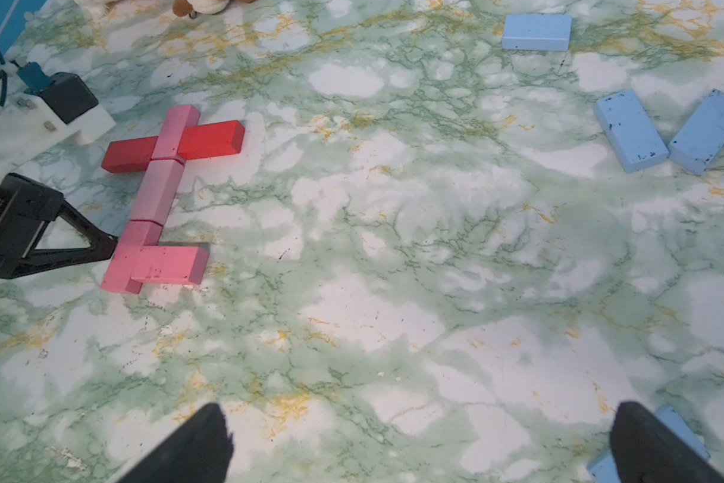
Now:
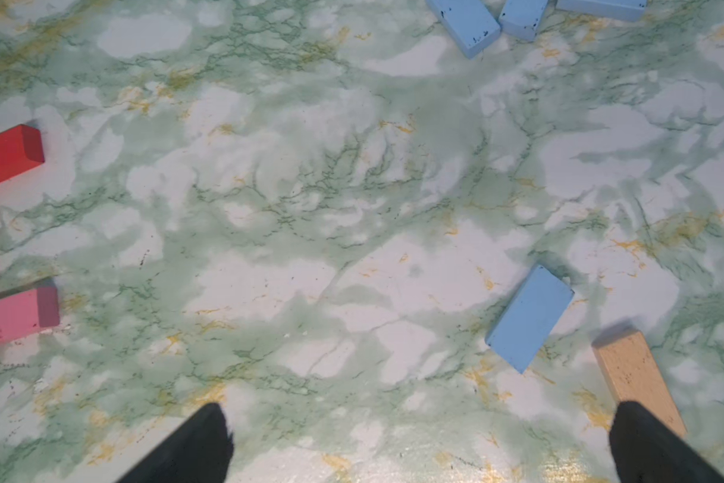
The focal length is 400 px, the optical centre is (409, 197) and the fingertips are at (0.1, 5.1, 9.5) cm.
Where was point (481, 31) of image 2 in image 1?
[648, 151]
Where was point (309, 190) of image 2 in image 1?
[440, 245]
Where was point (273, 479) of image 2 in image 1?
out of view
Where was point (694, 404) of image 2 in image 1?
out of view
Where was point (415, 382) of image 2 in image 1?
[496, 482]
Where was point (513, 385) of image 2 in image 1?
out of view
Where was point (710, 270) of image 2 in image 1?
out of view
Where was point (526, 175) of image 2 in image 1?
[669, 305]
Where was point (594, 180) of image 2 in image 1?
out of view
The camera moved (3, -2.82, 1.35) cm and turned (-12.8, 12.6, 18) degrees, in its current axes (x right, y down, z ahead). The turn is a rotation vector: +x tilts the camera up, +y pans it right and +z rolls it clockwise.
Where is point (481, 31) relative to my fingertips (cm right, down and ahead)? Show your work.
Match in image 1: (648, 151)
Lens distortion: small
With the camera's turn undone = (648, 151) rotated by (12.8, -12.6, -18) degrees = (516, 9)
Disparity in x = 516 − 481 = 35 px
Pixels from centre = 516 − 409 = 107 px
Depth = (focal length × move right − pixels from centre × move ahead) ÷ disparity = (400 × 3 − 107 × 1.35) ÷ 35 = (1200 − 144.45) ÷ 35 = 1055.55 ÷ 35 = 30.2 cm
Right of the camera ≈ 5.4 cm
Down from the camera ≈ -11.8 cm
Offset = (right, down, depth) − fingertips = (5.4, -11.8, 30.2) − (0.1, 5.1, 9.5) = (5.3, -16.9, 20.7) cm
Would closing now pinch that exact spot? no
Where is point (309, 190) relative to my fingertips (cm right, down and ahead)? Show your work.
Match in image 1: (440, 245)
Lens distortion: small
With the camera's turn undone = (440, 245) rotated by (12.8, -12.6, -18) degrees = (352, 158)
Disparity in x = 352 − 309 = 43 px
Pixels from centre = 352 − 409 = -57 px
Depth = (focal length × move right − pixels from centre × move ahead) ÷ disparity = (400 × 3 − (-57) × 1.35) ÷ 43 = (1200 − (-76.95)) ÷ 43 = 1276.95 ÷ 43 = 29.7 cm
Right of the camera = (x − centre x) × depth ÷ focal length = (309 − 409) × 29.7 ÷ 400 = -7.4 cm
Down from the camera = (y − centre y) × depth ÷ focal length = (190 − 197) × 29.7 ÷ 400 = -0.5 cm
Offset = (right, down, depth) − fingertips = (-7.4, -0.5, 29.7) − (0.1, 5.1, 9.5) = (-7.5, -5.6, 20.2) cm
Would closing now pinch that exact spot? no
